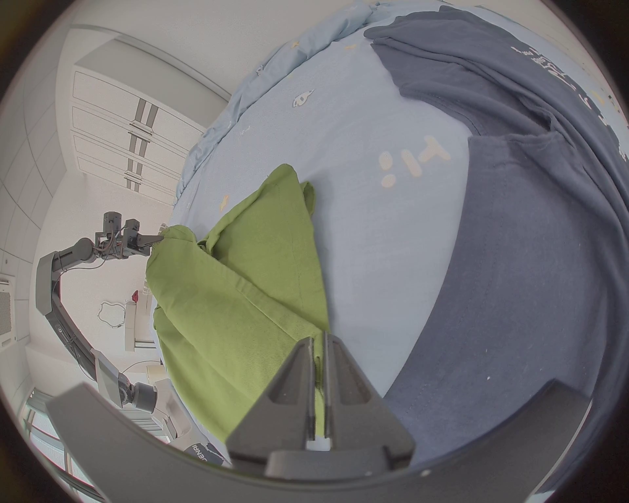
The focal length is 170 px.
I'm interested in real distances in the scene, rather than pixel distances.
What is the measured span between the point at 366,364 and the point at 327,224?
99mm

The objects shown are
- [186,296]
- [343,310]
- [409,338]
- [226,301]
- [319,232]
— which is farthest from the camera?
[186,296]

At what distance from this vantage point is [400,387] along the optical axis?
0.228 feet

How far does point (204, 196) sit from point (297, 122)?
358 millimetres

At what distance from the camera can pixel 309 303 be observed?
0.365ft

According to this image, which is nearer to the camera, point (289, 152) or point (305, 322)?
point (305, 322)

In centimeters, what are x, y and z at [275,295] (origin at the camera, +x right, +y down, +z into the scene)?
(-3.1, 3.5, 13.1)

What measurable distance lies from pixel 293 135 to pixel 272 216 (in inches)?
5.71

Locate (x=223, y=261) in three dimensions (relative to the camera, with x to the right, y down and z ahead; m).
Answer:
(-0.111, 0.012, 0.192)

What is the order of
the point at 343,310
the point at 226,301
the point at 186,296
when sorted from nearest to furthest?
the point at 343,310 → the point at 226,301 → the point at 186,296

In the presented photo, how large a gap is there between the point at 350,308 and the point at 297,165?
157mm

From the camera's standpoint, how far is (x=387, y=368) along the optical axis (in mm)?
78

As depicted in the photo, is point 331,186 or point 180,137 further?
point 180,137

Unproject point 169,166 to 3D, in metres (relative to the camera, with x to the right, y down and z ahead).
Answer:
(-1.449, -0.861, 1.268)

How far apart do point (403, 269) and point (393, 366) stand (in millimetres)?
54

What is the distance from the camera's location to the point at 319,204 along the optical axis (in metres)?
0.14

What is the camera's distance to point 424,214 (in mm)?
88

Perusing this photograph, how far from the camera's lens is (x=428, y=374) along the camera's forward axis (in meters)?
0.06

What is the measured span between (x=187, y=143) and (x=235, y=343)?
172.0 cm

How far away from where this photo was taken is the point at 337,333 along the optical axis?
0.335 ft

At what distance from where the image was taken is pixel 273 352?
107mm

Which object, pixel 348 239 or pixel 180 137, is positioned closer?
pixel 348 239

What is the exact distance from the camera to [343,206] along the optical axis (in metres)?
0.12
